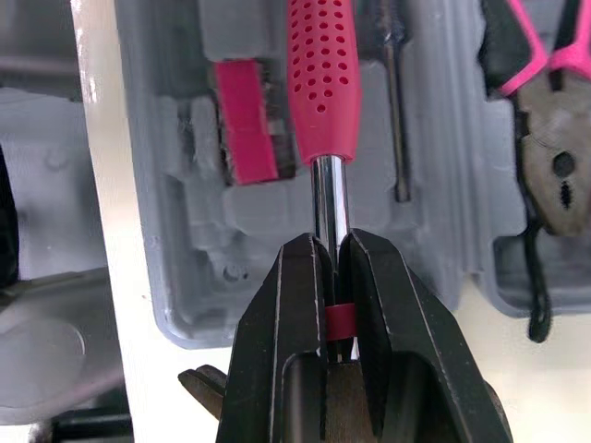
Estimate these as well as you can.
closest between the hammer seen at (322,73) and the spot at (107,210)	The hammer seen at (322,73)
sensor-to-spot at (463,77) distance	5 inches
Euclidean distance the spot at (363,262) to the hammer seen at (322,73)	2 inches
